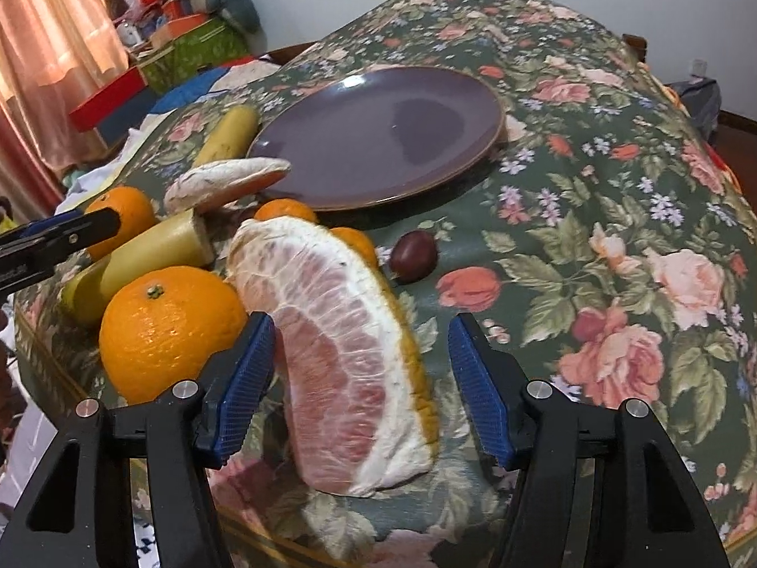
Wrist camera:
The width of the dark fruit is 2.4 centimeters.
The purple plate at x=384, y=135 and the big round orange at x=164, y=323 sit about 20.6 centimeters from each other.
